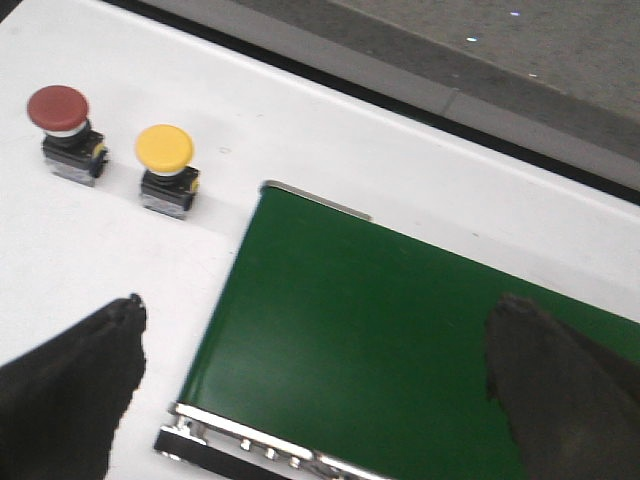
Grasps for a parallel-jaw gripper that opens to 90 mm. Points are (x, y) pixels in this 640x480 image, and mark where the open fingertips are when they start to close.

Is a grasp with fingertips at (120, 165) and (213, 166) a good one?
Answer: Yes

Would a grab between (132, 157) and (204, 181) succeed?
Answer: Yes

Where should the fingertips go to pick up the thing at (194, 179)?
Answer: [[124, 174], [209, 167]]

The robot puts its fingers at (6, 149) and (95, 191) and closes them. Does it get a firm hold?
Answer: No

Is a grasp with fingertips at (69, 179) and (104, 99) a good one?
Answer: Yes

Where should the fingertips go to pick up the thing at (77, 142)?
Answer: [[22, 145], [111, 123]]

